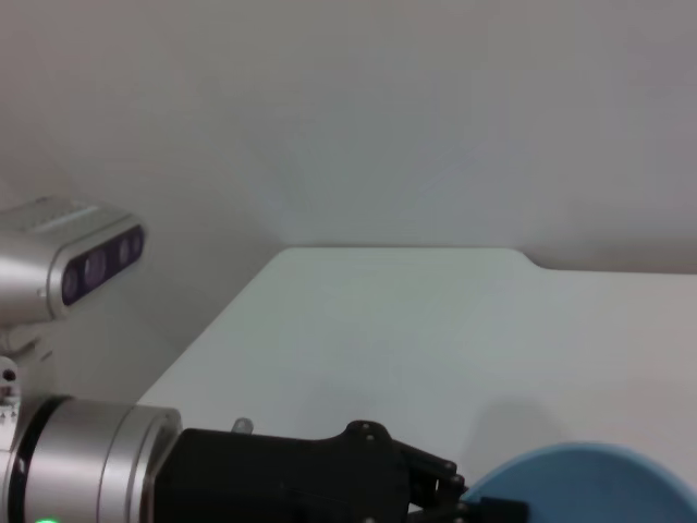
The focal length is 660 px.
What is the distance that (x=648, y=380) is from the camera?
43.2cm

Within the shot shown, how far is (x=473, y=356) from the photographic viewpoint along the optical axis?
1.647ft

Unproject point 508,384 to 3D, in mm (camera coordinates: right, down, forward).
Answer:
(107, 86, 467)

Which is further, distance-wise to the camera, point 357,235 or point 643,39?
point 357,235

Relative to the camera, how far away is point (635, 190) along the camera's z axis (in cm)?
46.0

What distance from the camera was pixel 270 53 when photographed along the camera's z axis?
54.4 centimetres

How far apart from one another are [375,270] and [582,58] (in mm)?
316

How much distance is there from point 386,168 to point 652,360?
10.20 inches

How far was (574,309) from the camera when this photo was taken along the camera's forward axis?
49.8 centimetres

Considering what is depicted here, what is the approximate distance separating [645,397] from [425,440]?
149 mm

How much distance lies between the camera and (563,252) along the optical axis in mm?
537

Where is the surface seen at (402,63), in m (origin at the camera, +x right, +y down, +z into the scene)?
(0.034, -0.145, 0.481)

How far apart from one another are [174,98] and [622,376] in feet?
1.582

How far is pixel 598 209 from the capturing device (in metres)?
0.487

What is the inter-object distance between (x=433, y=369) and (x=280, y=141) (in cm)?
26.0

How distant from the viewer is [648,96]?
16.08 inches

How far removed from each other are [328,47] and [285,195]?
0.708ft

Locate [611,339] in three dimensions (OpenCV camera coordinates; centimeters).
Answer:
(18.0, 5.4, 46.8)

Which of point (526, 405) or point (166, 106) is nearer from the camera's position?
point (526, 405)

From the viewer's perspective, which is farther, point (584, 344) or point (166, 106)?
point (166, 106)

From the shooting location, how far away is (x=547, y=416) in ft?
1.445
